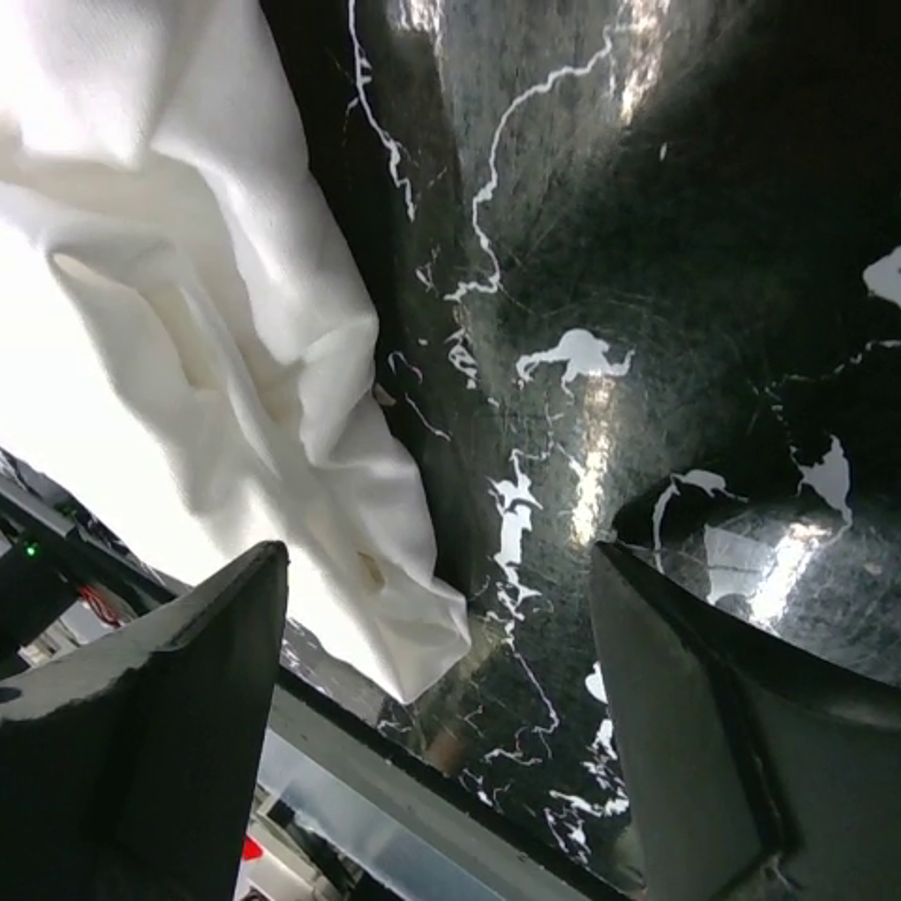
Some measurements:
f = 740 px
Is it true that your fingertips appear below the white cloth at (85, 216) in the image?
yes
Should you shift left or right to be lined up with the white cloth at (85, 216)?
left
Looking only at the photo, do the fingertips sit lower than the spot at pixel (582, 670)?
no
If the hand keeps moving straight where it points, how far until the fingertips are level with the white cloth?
approximately 0.7 inches
